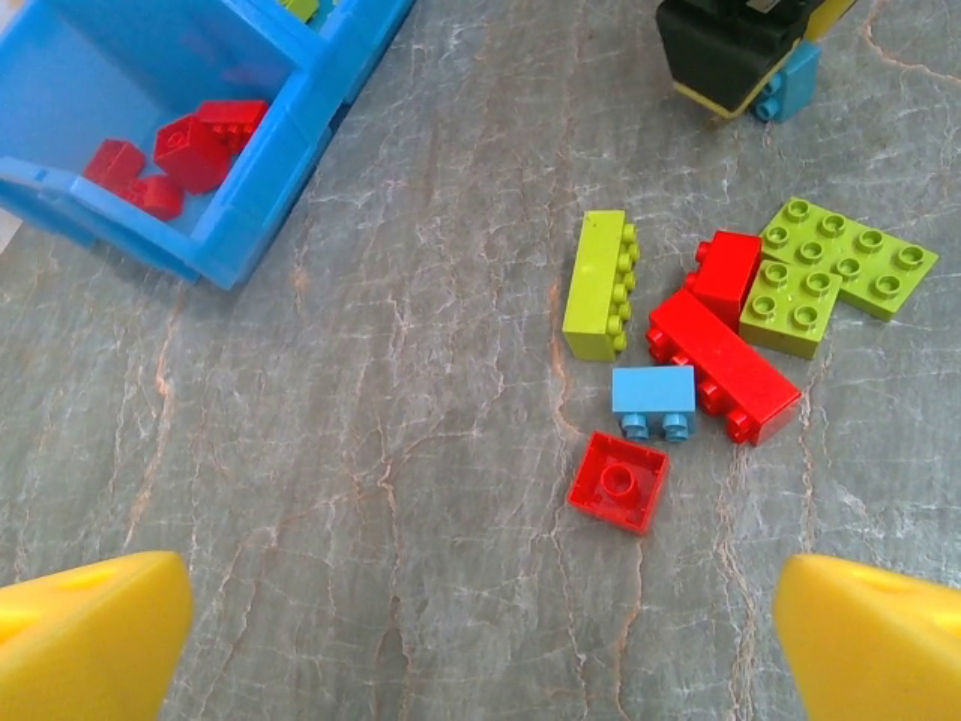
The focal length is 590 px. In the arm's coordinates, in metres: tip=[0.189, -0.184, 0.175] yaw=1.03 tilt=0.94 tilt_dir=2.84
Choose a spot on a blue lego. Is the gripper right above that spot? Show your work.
Blue lego: pixel (652, 398)
Where the gripper would land: (618, 620)
Error right in the image ≈ 0.026 m
Error up in the image ≈ 0.080 m
Image right, in the arm's axes = (cos(yaw), sin(yaw)) = (cos(1.03), sin(1.03)) = (0.515, 0.857)
Image up, in the arm's axes = (-sin(yaw), cos(yaw)) = (-0.857, 0.515)
Move = error right × image right + error up × image up = 0.026 × (0.515, 0.857) + 0.080 × (-0.857, 0.515) = (-0.055, 0.063) m
New position = tip + move = (0.189, -0.184) + (-0.055, 0.063) = (0.134, -0.121) m
Length of the move = √((-0.055)² + 0.063²) = 0.084 m
Lined up (within 0.02 m)? 0.084 ≥ 0.02, so no
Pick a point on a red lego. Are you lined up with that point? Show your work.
Red lego: pixel (739, 386)
Where the gripper would land: (618, 620)
Error right in the image ≈ 0.058 m
Error up in the image ≈ 0.080 m
Image right, in the arm's axes = (cos(yaw), sin(yaw)) = (cos(1.03), sin(1.03)) = (0.515, 0.857)
Image up, in the arm's axes = (-sin(yaw), cos(yaw)) = (-0.857, 0.515)
Move = error right × image right + error up × image up = 0.058 × (0.515, 0.857) + 0.080 × (-0.857, 0.515) = (-0.039, 0.091) m
New position = tip + move = (0.189, -0.184) + (-0.039, 0.091) = (0.150, -0.093) m
Length of the move = √((-0.039)² + 0.091²) = 0.099 m
Lined up (within 0.02 m)? 0.099 ≥ 0.02, so no
